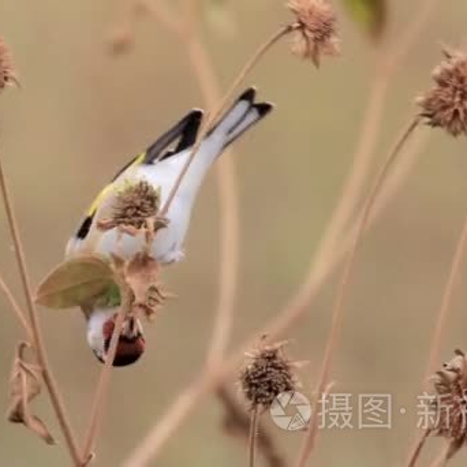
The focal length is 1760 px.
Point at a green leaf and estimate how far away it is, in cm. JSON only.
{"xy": [75, 283], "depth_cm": 68.7}
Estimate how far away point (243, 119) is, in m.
0.735
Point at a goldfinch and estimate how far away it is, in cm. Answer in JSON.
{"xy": [178, 213], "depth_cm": 71.6}
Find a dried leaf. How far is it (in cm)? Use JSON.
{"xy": [26, 393], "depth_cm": 68.1}
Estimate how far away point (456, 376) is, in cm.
68.8
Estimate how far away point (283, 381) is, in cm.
69.1
